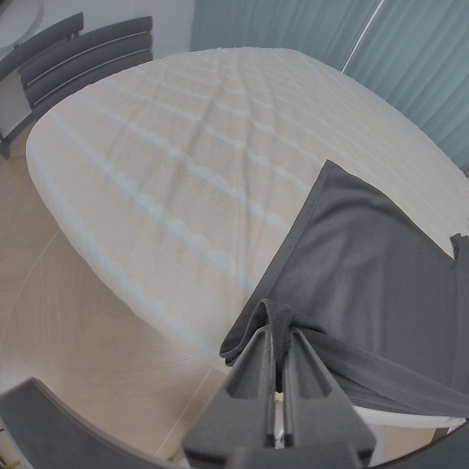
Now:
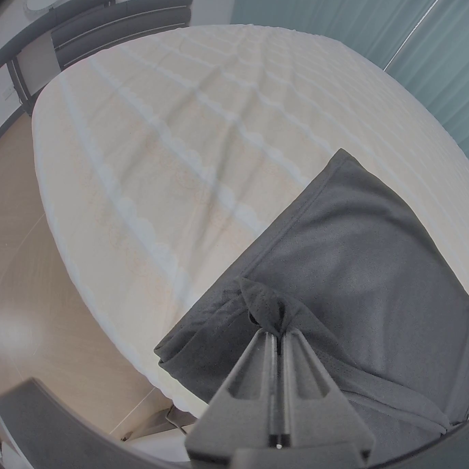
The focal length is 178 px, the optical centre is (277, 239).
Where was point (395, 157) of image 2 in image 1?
[367, 157]
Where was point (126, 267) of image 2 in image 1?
[191, 273]
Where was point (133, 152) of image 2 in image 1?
[167, 181]
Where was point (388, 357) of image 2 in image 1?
[395, 306]
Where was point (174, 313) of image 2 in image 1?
[241, 299]
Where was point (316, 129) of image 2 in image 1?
[304, 146]
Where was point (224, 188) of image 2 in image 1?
[253, 202]
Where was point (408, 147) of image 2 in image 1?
[376, 144]
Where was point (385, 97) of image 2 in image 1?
[349, 102]
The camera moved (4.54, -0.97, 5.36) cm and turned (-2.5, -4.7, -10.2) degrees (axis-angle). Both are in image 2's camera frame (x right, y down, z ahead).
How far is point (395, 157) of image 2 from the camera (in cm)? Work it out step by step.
Same point in image 1: (367, 157)
Lens distortion: too large to triangulate
Estimated depth ≈ 27.1 cm
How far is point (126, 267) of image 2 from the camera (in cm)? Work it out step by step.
Same point in image 1: (191, 273)
Lens distortion: too large to triangulate
Estimated depth ≈ 11.1 cm
